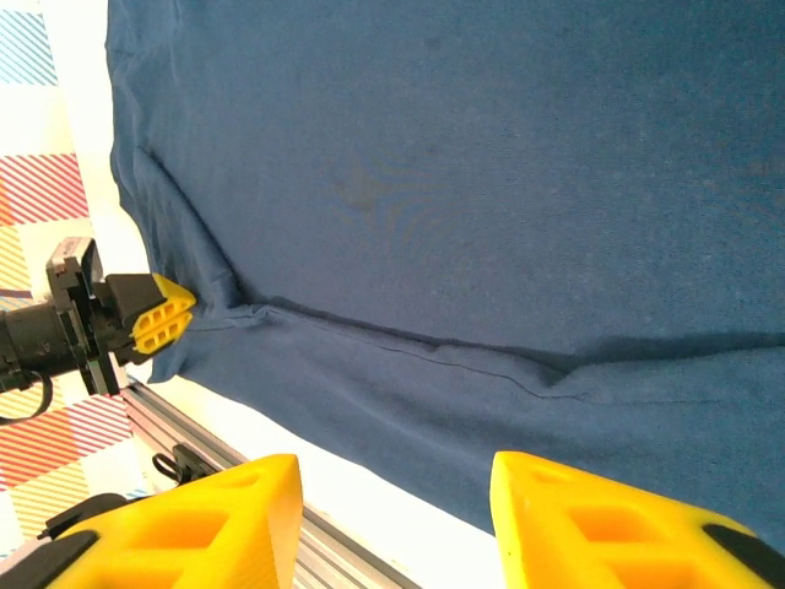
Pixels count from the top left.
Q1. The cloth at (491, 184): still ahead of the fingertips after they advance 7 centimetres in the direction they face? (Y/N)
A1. Y.

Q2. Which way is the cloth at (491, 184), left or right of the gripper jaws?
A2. Right.

